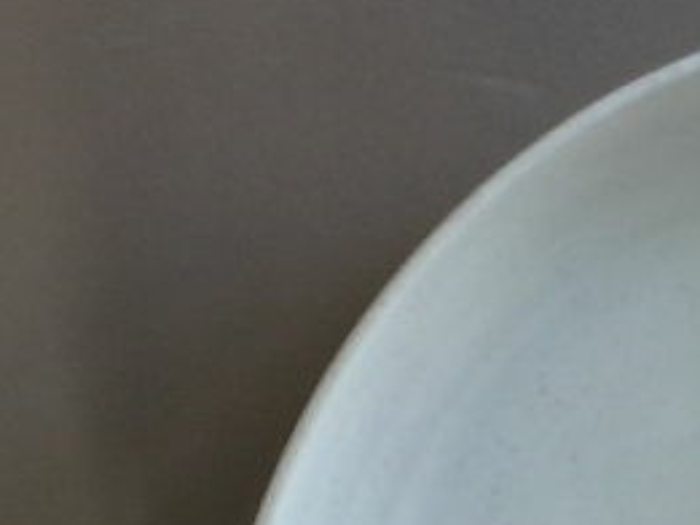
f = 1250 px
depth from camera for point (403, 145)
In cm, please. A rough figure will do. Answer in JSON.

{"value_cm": 19}

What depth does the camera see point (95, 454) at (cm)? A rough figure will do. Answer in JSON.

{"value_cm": 18}

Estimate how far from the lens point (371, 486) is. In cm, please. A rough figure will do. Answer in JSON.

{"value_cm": 17}

